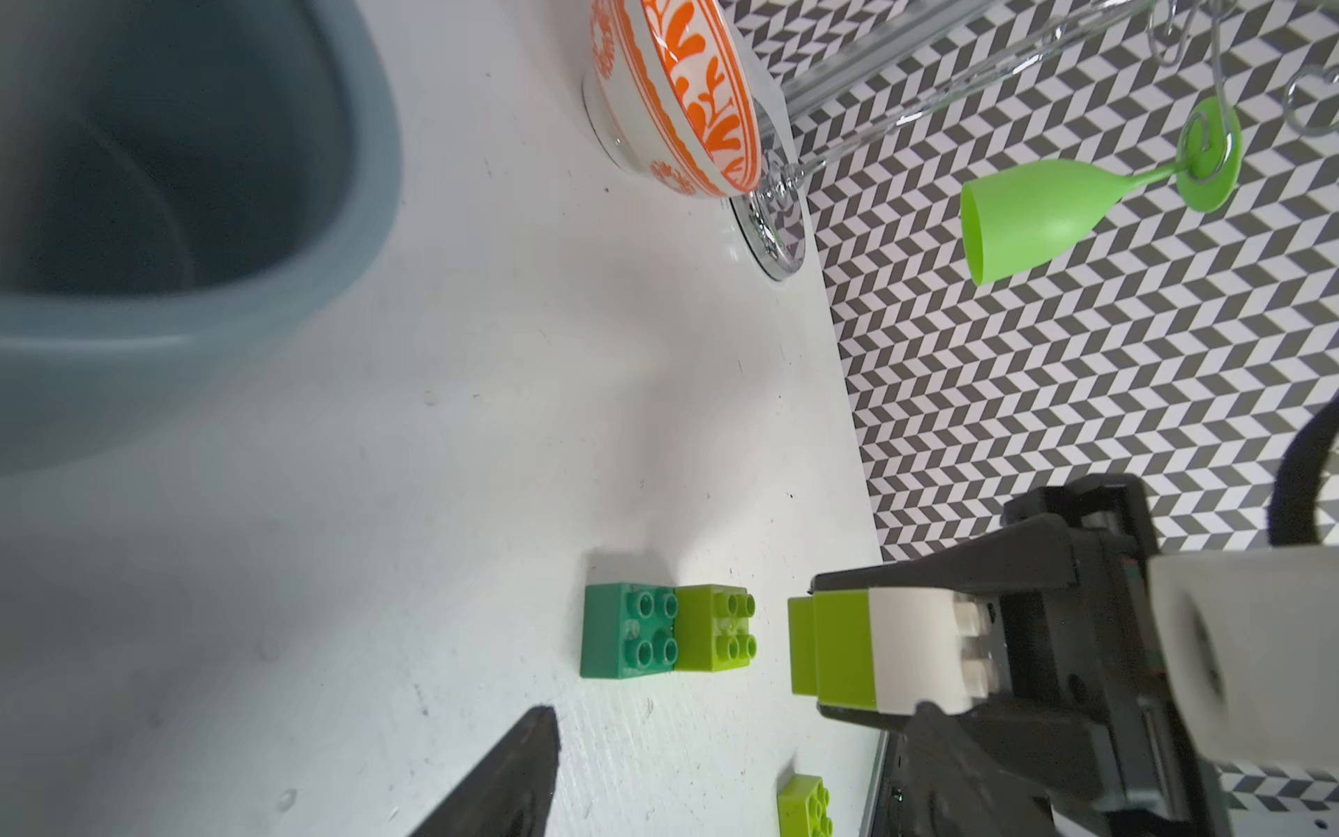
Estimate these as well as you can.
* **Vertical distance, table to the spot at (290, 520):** 0 cm
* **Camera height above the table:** 14 cm
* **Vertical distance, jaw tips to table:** 9 cm
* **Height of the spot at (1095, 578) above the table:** 16 cm
